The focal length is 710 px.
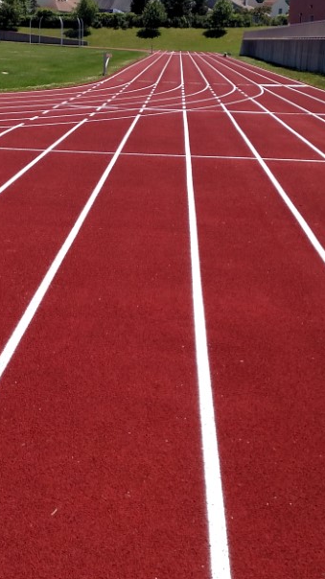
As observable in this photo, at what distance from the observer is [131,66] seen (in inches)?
1857

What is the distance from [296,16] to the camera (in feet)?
229

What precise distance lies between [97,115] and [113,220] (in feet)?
36.1

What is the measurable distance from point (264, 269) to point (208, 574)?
4625 millimetres

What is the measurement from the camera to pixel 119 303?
6808mm

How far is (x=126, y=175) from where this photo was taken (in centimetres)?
1213

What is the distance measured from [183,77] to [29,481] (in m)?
36.4

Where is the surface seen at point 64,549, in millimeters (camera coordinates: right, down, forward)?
(-513, 1353, 3783)

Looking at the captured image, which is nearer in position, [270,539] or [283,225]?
[270,539]

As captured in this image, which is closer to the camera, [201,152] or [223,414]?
[223,414]

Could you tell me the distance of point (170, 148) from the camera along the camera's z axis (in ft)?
49.2

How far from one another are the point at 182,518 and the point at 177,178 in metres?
8.66

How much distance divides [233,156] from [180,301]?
8.04 metres

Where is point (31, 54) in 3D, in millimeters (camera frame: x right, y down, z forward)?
(-10213, -18330, 53581)

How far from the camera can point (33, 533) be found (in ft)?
12.8

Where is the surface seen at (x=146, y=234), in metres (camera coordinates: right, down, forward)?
(-0.21, -0.71, 8.96)

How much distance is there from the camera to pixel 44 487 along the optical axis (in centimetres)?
424

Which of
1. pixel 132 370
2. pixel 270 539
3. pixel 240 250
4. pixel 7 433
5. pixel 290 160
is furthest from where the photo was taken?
pixel 290 160

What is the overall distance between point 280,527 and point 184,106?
20399 millimetres

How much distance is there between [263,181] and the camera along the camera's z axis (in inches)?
478

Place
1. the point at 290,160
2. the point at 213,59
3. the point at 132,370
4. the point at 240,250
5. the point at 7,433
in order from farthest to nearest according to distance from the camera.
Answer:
the point at 213,59 → the point at 290,160 → the point at 240,250 → the point at 132,370 → the point at 7,433

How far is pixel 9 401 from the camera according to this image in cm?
510

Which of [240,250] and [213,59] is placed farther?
[213,59]
